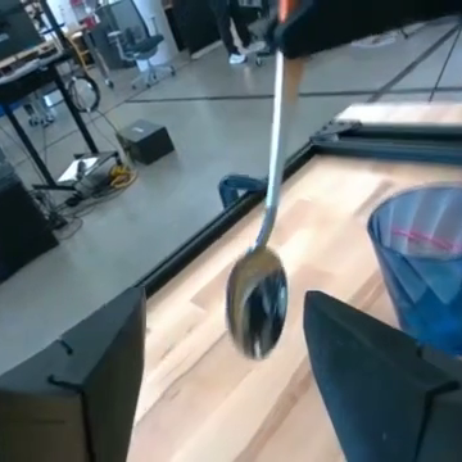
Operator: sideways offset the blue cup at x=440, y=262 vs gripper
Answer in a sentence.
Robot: My estimate is 6.0 in to the right.
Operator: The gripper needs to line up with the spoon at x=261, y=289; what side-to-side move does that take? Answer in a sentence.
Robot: My estimate is 0.7 in to the right.
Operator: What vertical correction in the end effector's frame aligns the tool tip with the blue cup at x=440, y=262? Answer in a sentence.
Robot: The gripper should go 2.1 in down.
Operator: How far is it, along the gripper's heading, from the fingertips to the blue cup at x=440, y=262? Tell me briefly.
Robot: Close to 6.0 in.
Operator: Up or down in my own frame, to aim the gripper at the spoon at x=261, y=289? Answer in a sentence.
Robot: Move the gripper down.
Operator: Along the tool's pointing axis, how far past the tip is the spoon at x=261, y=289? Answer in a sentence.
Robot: It's 1.9 in.
